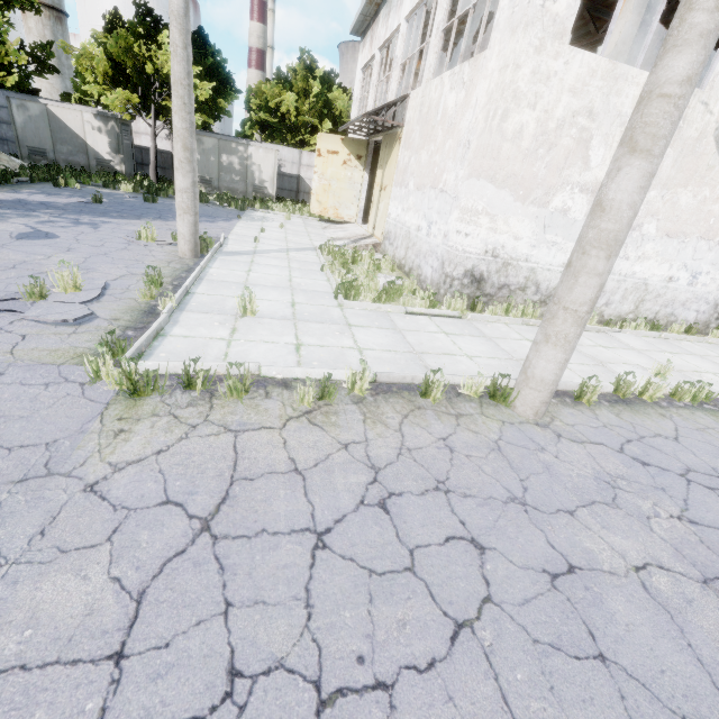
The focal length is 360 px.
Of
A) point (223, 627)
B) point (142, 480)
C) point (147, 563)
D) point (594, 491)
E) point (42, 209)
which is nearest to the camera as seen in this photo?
point (223, 627)

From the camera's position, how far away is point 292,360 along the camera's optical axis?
518 centimetres

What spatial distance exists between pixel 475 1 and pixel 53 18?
75.8m

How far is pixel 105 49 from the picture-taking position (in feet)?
78.6

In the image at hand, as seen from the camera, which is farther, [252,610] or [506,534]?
[506,534]

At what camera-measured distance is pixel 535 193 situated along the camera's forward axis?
317 inches

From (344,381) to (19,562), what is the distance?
3397 millimetres

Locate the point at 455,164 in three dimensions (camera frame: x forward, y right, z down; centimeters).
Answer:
(875, 234, -474)

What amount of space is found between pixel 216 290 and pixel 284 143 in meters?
27.1

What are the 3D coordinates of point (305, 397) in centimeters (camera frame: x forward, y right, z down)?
(439, -66, 46)

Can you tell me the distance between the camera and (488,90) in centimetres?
755

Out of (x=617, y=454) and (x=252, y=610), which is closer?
(x=252, y=610)

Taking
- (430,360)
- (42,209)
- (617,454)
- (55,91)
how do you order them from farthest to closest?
(55,91) > (42,209) > (430,360) > (617,454)

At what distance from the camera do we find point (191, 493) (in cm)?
288

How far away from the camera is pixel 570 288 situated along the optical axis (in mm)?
4172

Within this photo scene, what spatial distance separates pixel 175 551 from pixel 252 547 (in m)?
0.50

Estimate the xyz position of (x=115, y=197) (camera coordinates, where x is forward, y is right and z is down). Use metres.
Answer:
(15.90, -10.81, -7.18)

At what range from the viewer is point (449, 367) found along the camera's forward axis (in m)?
5.72

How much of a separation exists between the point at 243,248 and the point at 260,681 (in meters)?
10.9

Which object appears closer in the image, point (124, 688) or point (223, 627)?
point (124, 688)

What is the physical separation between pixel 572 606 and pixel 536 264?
8036 mm

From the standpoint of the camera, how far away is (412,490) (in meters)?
3.32

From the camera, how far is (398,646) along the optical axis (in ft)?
7.12
